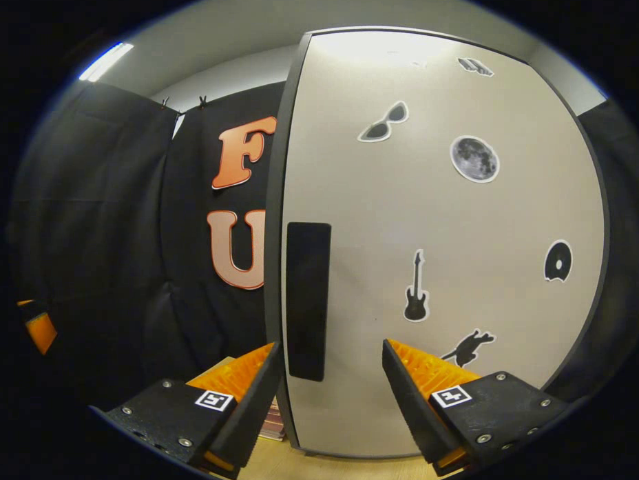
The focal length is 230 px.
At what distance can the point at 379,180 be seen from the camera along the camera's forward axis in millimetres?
180

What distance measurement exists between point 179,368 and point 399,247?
3.044ft

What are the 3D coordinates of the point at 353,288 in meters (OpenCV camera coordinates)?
(0.029, 0.048, 0.185)

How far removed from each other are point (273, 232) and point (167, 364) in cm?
85.6

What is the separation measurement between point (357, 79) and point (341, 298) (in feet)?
0.876

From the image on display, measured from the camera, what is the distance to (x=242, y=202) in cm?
66.6

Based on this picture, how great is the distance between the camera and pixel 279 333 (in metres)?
0.203

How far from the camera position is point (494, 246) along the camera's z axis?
0.488 feet

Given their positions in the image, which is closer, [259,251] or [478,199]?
[478,199]

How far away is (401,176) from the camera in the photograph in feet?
0.572

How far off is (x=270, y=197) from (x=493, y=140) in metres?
0.236

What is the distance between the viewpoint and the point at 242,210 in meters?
0.664

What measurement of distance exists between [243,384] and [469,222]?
0.207 metres

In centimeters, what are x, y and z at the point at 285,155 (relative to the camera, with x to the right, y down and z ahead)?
(-3.5, -9.7, 20.6)

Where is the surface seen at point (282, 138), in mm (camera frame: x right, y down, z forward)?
(-40, -121, 208)

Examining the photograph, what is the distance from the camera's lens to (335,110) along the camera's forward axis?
191 mm

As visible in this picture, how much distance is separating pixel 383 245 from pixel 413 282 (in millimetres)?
44

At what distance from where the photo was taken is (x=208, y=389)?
7.0 cm

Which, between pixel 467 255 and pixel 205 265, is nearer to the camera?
pixel 467 255

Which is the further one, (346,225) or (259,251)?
(259,251)

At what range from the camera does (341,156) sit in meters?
0.190
